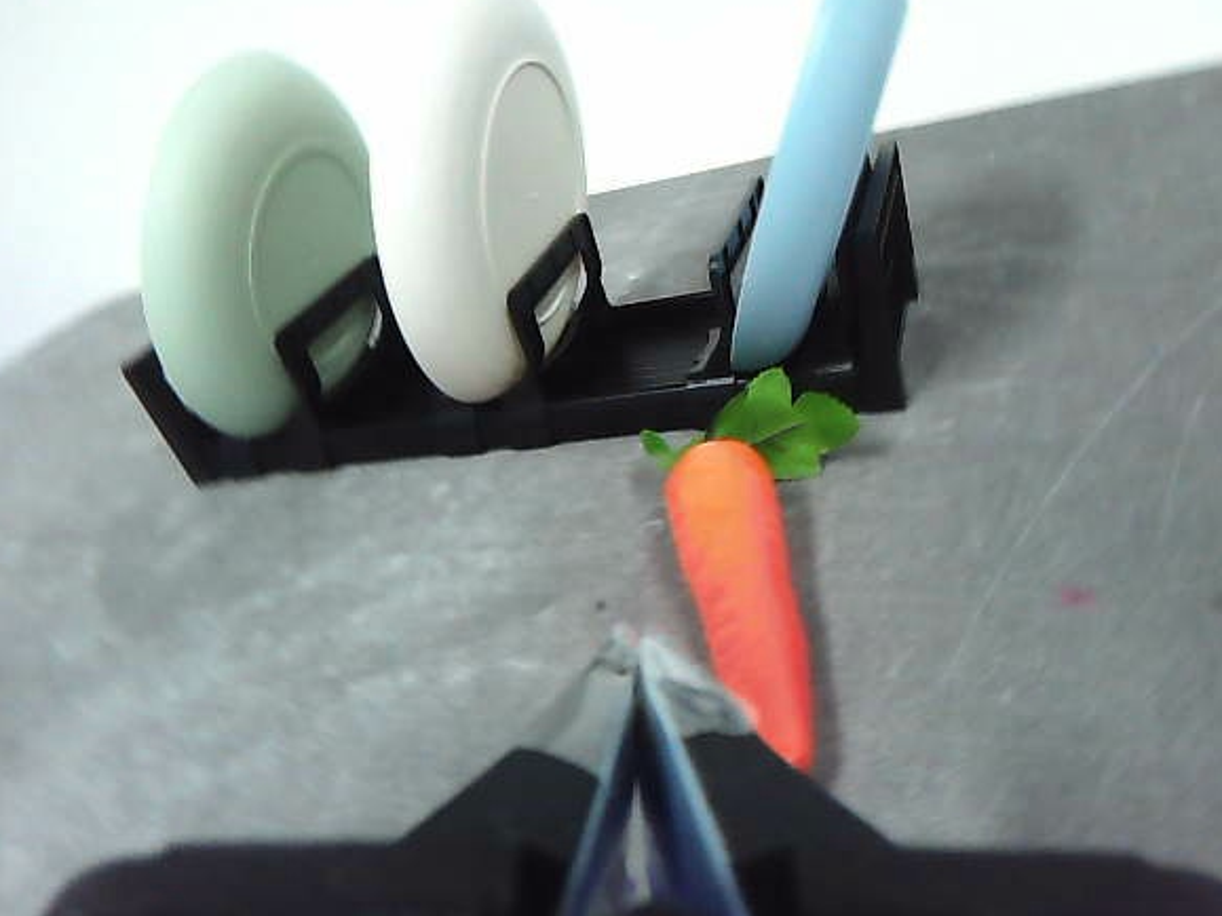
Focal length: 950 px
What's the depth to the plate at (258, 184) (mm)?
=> It's roughly 437 mm from the lens.
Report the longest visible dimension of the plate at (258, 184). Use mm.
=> Around 166 mm, longest side.
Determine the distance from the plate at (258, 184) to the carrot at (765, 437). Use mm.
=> Around 261 mm.
